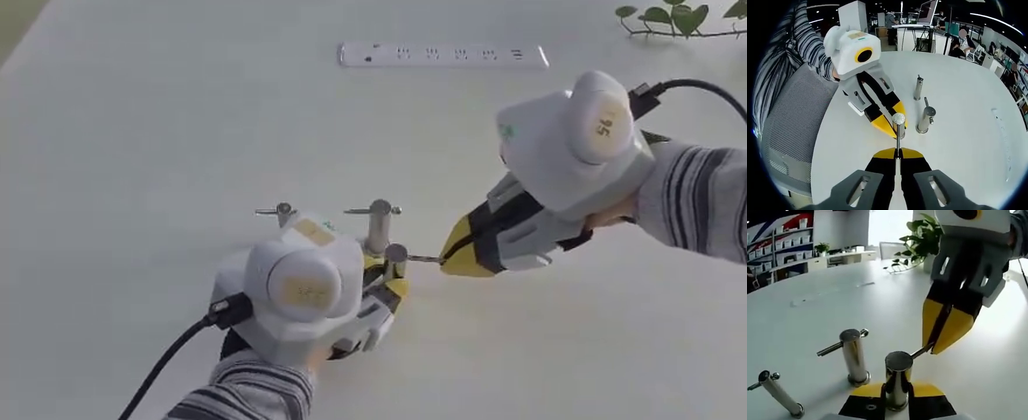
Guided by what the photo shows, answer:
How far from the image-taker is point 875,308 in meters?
0.310

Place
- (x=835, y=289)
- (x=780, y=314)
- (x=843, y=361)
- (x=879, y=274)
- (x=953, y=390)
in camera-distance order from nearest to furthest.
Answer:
(x=953, y=390), (x=843, y=361), (x=780, y=314), (x=835, y=289), (x=879, y=274)

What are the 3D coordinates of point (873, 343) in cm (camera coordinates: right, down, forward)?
(-2.2, 4.2, 20.7)

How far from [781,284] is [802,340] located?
2.161 feet

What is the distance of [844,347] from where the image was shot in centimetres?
11.3

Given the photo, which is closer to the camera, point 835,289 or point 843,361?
point 843,361

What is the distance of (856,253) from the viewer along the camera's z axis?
312.8 cm

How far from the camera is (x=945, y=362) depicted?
0.168 metres

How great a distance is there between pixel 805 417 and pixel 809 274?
0.884 meters

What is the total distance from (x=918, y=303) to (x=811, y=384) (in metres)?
0.289

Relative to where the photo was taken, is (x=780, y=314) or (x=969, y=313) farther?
(x=780, y=314)

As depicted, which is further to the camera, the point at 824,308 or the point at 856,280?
the point at 856,280

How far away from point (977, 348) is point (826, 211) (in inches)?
239.35

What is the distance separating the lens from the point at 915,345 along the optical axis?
201 mm

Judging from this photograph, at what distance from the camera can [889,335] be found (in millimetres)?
224

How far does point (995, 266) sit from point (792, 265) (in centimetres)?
319.5

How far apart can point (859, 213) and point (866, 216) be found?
537 millimetres

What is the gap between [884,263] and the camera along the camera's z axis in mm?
1008

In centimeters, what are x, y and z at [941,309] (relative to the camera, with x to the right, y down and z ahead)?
(5.0, -0.5, 12.0)

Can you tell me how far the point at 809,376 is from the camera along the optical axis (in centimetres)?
14.3

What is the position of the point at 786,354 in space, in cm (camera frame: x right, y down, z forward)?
(-16.2, 5.9, 17.2)

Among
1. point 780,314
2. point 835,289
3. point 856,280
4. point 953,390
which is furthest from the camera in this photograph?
point 856,280

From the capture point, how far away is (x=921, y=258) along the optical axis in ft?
2.243
